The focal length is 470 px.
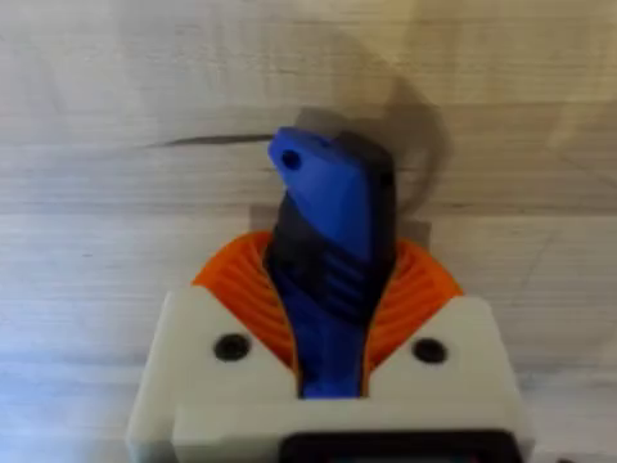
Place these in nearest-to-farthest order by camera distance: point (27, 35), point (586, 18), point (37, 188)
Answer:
1. point (586, 18)
2. point (27, 35)
3. point (37, 188)

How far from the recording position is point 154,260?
0.730 ft

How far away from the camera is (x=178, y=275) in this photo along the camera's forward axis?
225 millimetres

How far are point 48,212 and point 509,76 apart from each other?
20.3cm

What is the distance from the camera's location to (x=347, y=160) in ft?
0.558

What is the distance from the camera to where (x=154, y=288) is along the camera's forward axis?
9.05 inches

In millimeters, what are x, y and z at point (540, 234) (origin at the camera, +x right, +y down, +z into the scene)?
(99, 1, 197)

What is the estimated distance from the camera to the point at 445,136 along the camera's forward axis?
18.3 centimetres

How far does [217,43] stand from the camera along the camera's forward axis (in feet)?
0.575

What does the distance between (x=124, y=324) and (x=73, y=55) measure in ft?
0.424

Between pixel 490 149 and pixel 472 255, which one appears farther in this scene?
pixel 472 255

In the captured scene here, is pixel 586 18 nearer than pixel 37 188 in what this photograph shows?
Yes

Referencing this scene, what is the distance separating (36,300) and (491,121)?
0.750 ft

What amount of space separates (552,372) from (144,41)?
236mm

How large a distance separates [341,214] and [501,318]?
0.103 m

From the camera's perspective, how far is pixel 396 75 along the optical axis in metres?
0.174

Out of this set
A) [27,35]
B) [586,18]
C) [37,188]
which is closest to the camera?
[586,18]

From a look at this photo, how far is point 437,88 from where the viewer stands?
0.175 meters

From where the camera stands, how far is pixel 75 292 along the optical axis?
0.772 ft

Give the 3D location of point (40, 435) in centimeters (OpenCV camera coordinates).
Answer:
(-16.0, 12.2, 28.8)

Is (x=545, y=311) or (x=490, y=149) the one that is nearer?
(x=490, y=149)

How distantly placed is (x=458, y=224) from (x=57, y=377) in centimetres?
22.7

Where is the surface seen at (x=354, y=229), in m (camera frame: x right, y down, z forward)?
(0.017, -0.001, 0.172)
